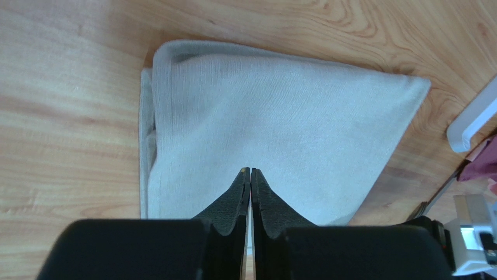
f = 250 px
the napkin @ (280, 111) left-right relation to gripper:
right
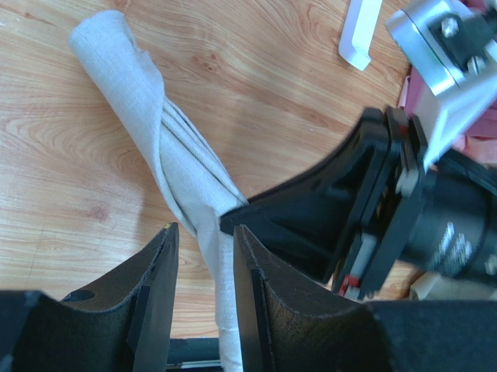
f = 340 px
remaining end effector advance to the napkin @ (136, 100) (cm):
8.8
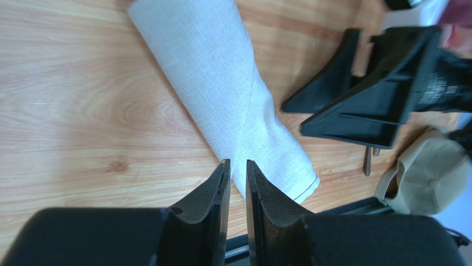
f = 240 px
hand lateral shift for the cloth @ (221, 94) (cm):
1.6 to the left
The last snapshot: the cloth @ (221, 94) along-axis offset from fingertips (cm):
8.1
